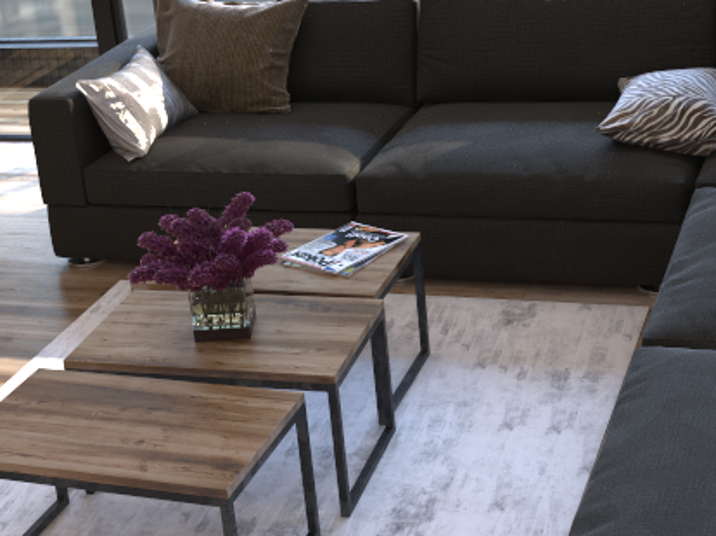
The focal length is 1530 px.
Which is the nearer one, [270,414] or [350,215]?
[270,414]

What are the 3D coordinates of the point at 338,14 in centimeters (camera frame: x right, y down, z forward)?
(-7, -85, 513)

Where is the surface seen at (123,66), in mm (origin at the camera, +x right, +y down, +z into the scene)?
(-780, -671, 5048)

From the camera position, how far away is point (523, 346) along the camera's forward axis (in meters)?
4.13

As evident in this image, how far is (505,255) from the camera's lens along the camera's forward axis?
175 inches

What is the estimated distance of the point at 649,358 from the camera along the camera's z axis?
3259 millimetres

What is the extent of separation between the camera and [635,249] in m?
4.31

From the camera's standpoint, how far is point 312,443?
374cm

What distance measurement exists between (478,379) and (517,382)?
0.10m

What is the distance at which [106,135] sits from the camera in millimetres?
4838

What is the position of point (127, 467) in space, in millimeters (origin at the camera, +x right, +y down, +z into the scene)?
(-451, 390, 2990)

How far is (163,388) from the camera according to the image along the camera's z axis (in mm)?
3297

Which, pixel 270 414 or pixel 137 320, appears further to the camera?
pixel 137 320

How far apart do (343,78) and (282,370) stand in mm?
2006

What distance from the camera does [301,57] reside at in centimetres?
518

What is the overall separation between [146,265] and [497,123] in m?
1.61

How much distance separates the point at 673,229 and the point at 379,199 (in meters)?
0.84

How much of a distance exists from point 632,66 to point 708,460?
7.37 ft

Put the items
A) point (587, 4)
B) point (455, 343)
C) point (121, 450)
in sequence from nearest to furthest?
point (121, 450)
point (455, 343)
point (587, 4)

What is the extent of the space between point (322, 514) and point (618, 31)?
6.84 feet

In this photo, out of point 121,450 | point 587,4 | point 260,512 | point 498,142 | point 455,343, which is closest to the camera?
point 121,450

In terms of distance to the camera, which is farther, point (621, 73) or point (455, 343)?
point (621, 73)

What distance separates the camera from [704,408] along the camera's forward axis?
2.99 meters
